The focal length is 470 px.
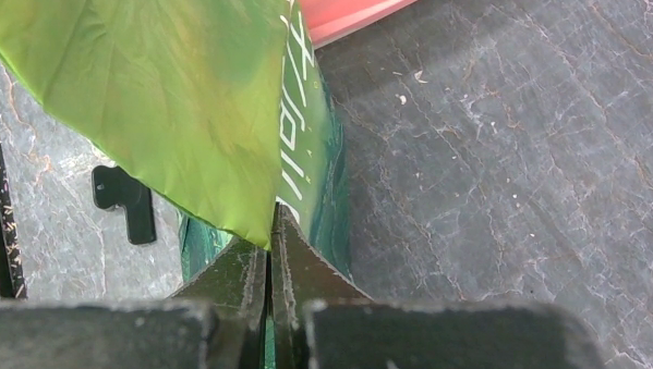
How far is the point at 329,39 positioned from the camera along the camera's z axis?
0.328 m

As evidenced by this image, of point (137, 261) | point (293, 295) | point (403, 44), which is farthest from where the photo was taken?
point (403, 44)

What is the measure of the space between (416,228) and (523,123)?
124mm

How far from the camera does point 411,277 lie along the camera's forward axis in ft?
1.260

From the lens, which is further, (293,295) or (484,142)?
(484,142)

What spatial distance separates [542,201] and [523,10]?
0.538 feet

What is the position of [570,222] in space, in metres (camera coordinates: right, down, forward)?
(0.190, 0.029, 0.392)

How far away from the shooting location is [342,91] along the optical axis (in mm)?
401

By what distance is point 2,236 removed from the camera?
382mm

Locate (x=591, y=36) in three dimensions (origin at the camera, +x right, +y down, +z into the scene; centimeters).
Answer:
(22.0, -12.5, 41.0)

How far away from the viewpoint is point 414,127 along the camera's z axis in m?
0.398

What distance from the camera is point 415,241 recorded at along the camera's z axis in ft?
1.271

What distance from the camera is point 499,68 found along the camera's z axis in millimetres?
406

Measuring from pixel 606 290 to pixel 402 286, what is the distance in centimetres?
15.4

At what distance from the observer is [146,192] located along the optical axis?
15.14 inches

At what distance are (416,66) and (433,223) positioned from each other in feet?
0.435

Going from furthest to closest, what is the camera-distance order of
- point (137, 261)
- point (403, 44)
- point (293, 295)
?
1. point (403, 44)
2. point (137, 261)
3. point (293, 295)

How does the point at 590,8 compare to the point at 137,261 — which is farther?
the point at 590,8

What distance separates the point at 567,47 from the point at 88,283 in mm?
448

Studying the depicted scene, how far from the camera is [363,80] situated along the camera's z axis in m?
0.403

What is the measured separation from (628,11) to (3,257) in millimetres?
572

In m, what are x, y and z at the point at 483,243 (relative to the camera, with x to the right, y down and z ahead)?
(0.123, 0.046, 0.388)
